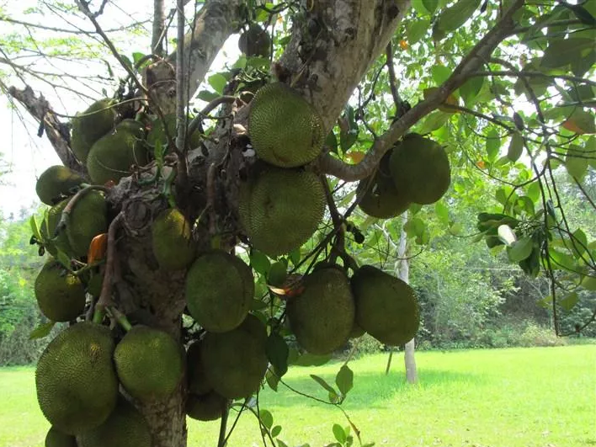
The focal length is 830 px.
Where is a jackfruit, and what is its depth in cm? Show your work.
Position in the image: (77, 378)
Edges: (69, 433), (86, 322)
Apparent size = √((86 − 69)² + (433 − 322)²) = 112 px
Actual size ≈ 32.4 cm
Depth = focal length × actual size / apparent size = 830 × 32.4 / 112 = 240.1 cm
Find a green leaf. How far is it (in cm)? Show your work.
Position in the image: (277, 353)
Edges: (273, 332), (281, 376)
Apparent size = √((281 − 273)² + (376 − 332)²) = 45 px
Actual size ≈ 15.1 cm
Depth = focal length × actual size / apparent size = 830 × 15.1 / 45 = 278.5 cm
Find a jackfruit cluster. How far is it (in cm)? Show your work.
Position in the image: (406, 178)
Edges: (360, 209), (444, 151)
Apparent size = √((444 − 360)² + (209 − 151)²) = 102 px
Actual size ≈ 35.0 cm
Depth = focal length × actual size / apparent size = 830 × 35.0 / 102 = 284.8 cm
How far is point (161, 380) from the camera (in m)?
2.416
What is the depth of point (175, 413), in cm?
264.9
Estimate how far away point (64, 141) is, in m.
3.349
